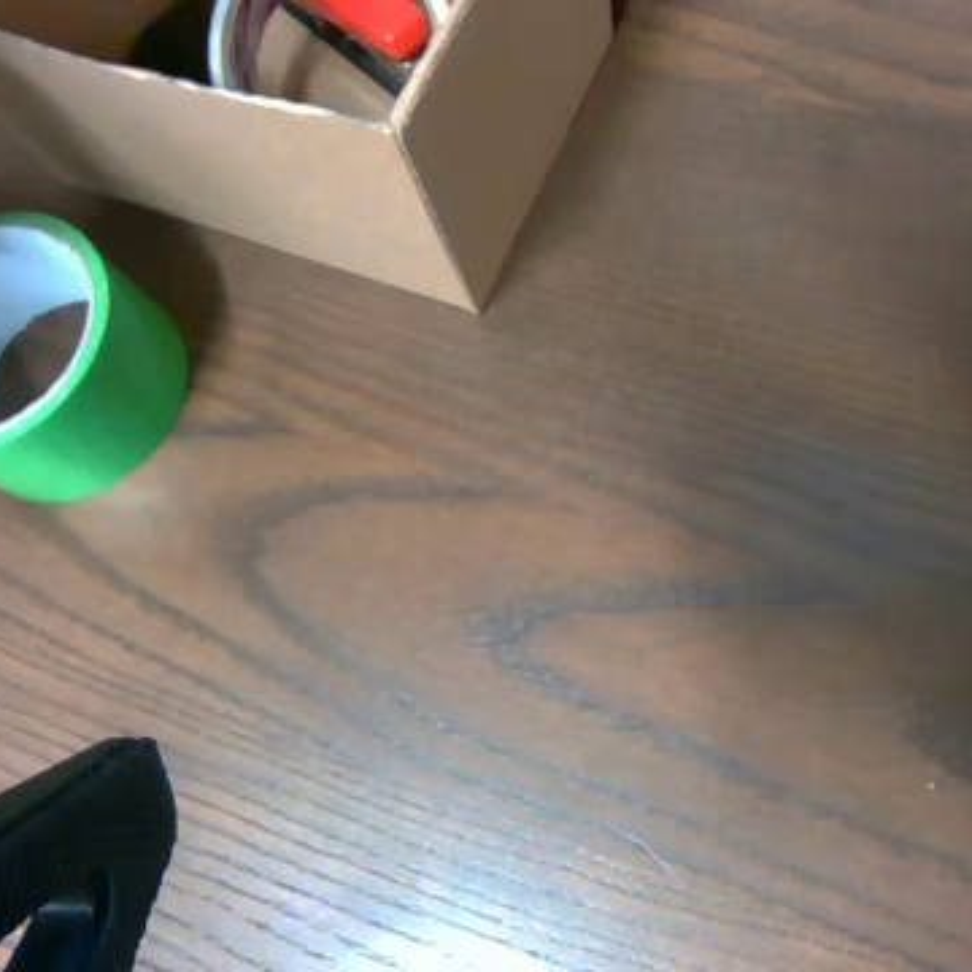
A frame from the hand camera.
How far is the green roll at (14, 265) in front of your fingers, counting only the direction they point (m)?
0.236
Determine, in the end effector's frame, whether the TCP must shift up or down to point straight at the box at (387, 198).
up
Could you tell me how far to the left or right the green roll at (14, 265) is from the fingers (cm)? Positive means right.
-20.1
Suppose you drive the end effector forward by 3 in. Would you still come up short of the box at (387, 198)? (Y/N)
Y
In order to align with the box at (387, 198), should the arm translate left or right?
left
